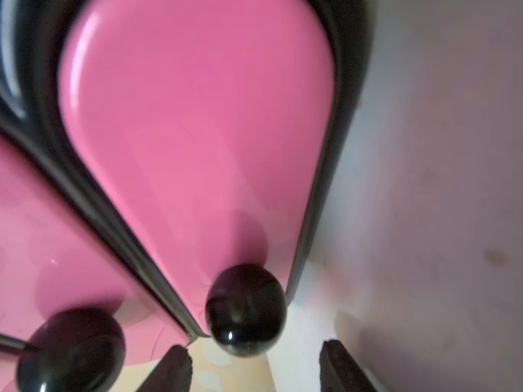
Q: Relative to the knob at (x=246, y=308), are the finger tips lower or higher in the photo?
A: lower
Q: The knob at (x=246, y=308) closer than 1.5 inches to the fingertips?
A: yes
